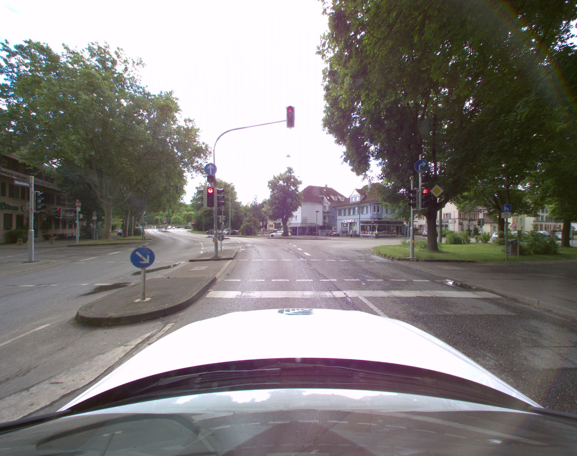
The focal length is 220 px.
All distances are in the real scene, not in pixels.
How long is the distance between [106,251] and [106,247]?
4385mm

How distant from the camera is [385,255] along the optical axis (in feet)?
39.1

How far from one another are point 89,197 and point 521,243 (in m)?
41.7

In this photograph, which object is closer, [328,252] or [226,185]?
[328,252]

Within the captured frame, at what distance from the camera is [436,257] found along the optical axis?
1066 centimetres

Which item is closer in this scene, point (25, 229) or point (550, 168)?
point (550, 168)

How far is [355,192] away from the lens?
49196 mm

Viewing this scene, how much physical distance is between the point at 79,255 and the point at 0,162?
19089mm

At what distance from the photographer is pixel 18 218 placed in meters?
22.6

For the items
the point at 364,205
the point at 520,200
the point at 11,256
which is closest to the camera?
the point at 11,256

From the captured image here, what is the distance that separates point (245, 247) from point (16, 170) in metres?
28.2

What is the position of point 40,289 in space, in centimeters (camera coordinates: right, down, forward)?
(-667, 164, 572)

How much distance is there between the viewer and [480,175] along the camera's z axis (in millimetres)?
12980

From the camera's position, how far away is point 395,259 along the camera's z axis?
10.6 metres

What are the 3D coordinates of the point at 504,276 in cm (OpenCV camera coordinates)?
(683, 159, 697)

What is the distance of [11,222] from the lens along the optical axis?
863 inches

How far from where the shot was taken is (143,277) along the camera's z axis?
7.03 metres

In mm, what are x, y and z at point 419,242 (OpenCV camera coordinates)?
(11858, 1432, 20153)

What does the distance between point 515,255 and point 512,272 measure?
6242 millimetres

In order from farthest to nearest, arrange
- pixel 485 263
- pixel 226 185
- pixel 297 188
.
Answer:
pixel 226 185, pixel 297 188, pixel 485 263

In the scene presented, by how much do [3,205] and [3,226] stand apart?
200 cm

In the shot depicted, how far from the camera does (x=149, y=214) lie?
188 ft

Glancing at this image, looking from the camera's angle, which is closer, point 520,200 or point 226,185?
point 520,200
